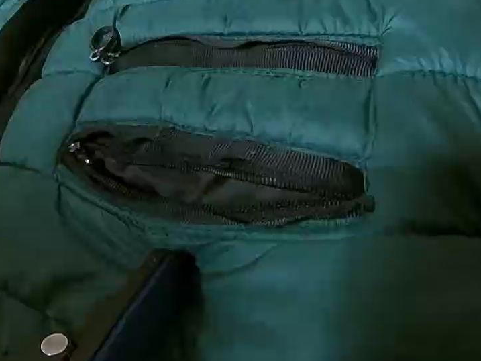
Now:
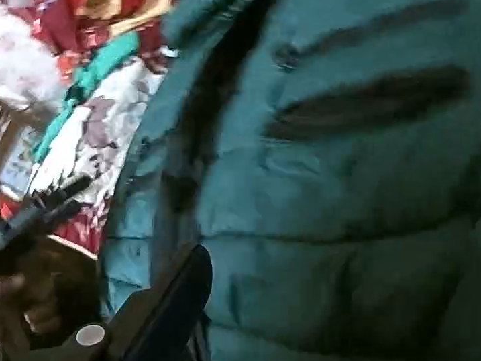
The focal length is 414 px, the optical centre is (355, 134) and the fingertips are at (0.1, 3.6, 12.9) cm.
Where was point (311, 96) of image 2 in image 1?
[124, 124]
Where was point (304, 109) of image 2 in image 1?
[110, 142]
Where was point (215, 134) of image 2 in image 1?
out of view
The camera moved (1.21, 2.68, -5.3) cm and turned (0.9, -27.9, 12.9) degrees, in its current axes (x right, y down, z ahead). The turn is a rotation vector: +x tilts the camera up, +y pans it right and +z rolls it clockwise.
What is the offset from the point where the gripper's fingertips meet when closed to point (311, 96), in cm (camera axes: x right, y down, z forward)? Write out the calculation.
In image 1: (124, 124)
Lens distortion: noticeable, but triangulation still works here
Without the rotation = (124, 124) rotated by (-0.9, 27.9, -12.9) degrees = (348, 156)
Shift in y = 156 - 96 = 60 px
Pixels from centre = 156 - 134 = 22 px
Depth = (focal length · move down - pixels from centre · move ahead) / shift = (414 · 2.68 - 22 · (-5.3)) / 60 = (1109.52 - (-116.6)) / 60 = 1226.12 / 60 = 20.4 cm
Right of the camera = (x - centre x) · depth / focal length = (311 - 355) · 20.4 / 414 = -2.2 cm
Down from the camera = (y - centre y) · depth / focal length = (96 - 134) · 20.4 / 414 = -1.9 cm
From the fingertips = (right, down, depth) - fingertips = (-2.2, -1.9, 20.4) - (0.1, 3.6, 12.9) = (-2.3, -5.5, 7.5) cm
Between the fingers? no
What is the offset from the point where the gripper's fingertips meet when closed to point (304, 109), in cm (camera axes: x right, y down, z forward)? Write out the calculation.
In image 1: (110, 142)
Lens distortion: noticeable, but triangulation still works here
Without the rotation = (110, 142) rotated by (-0.9, 27.9, -12.9) degrees = (341, 173)
Shift in y = 173 - 109 = 64 px
Pixels from centre = 173 - 134 = 39 px
Depth = (focal length · move down - pixels from centre · move ahead) / shift = (414 · 2.68 - 39 · (-5.3)) / 64 = (1109.52 - (-206.7)) / 64 = 1316.22 / 64 = 20.6 cm
Right of the camera = (x - centre x) · depth / focal length = (304 - 355) · 20.6 / 414 = -2.5 cm
Down from the camera = (y - centre y) · depth / focal length = (109 - 134) · 20.6 / 414 = -1.2 cm
From the fingertips = (right, down, depth) - fingertips = (-2.5, -1.2, 20.6) - (0.1, 3.6, 12.9) = (-2.6, -4.8, 7.7) cm
Between the fingers? no
